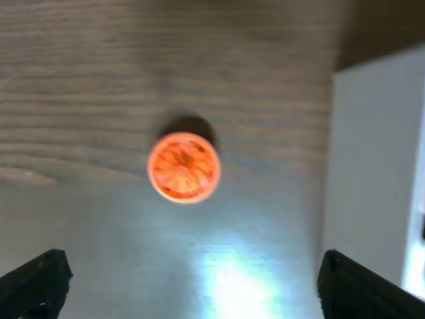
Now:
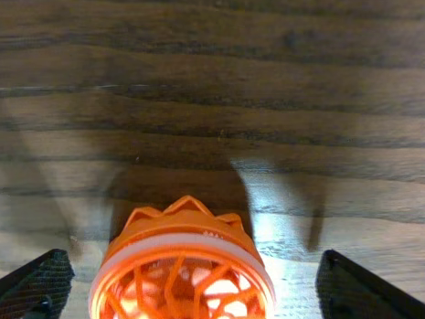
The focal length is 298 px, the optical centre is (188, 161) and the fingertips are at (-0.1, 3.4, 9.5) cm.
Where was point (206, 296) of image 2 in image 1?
[194, 165]
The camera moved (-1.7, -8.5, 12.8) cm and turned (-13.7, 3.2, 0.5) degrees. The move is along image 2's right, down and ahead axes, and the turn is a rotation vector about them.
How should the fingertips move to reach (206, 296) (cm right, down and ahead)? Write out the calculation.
Same point in image 1: (194, 165)
Lens distortion: small
With the camera's turn undone = (194, 165) rotated by (13.7, -3.2, -0.5) degrees = (177, 93)
Disparity in y = 93 - 296 = -203 px
Pixels from centre = 93 - 161 = -68 px
Depth = (focal length * move down - pixels from centre * move ahead) / disparity = (298 * (-8.5) - (-68) * 12.8) / (-203) = (-2533 - (-870.4)) / (-203) = -1662.6 / (-203) = 8.2 cm
Right of the camera = (x - centre x) * depth / focal length = (206 - 188) * 8.2 / 298 = 0.5 cm
Down from the camera = (y - centre y) * depth / focal length = (296 - 161) * 8.2 / 298 = 3.7 cm
Offset = (right, down, depth) - fingertips = (0.5, 3.7, 8.2) - (-0.1, 3.4, 9.5) = (0.6, 0.3, -1.3) cm
Is that point where the fingertips would close? yes
